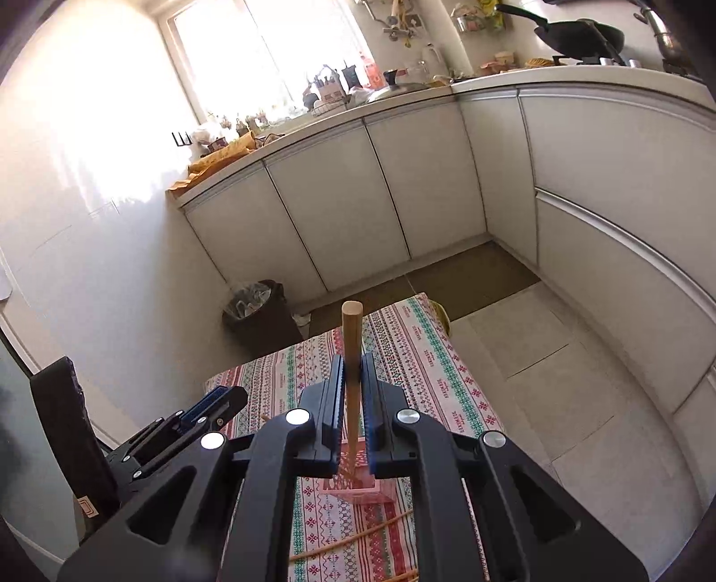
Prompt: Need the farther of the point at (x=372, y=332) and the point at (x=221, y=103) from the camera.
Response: the point at (x=221, y=103)

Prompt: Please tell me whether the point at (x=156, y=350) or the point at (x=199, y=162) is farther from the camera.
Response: the point at (x=199, y=162)

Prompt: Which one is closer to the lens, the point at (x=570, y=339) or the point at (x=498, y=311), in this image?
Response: the point at (x=570, y=339)

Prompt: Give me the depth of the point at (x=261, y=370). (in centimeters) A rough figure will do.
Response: 61 centimetres

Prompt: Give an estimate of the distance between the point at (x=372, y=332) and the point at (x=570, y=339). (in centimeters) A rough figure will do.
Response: 65 centimetres

